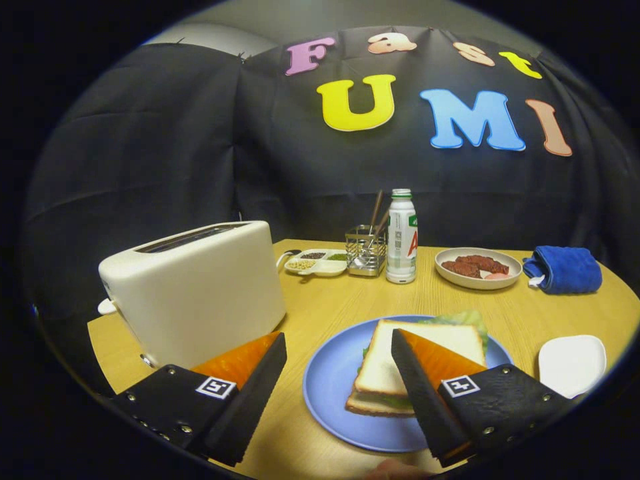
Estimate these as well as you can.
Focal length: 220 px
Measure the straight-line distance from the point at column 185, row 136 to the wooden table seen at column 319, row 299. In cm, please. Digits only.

90.1

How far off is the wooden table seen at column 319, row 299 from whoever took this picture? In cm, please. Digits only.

39.0

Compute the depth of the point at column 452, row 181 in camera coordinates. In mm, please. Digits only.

587

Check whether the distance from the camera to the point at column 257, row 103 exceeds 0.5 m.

Yes.

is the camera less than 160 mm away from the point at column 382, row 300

No.

